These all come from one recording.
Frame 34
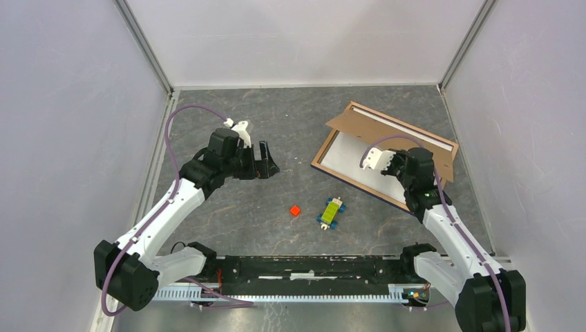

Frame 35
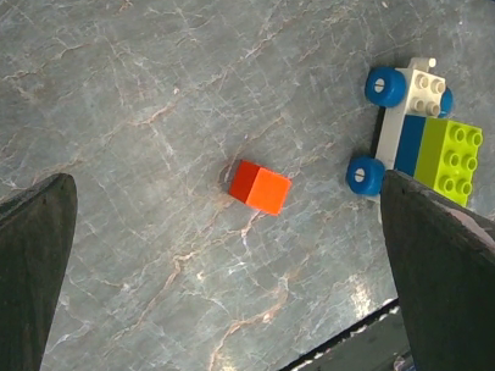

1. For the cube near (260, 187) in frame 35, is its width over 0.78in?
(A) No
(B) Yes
(B) Yes
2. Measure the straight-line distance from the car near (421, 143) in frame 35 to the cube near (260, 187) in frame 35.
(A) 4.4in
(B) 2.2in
(A) 4.4in
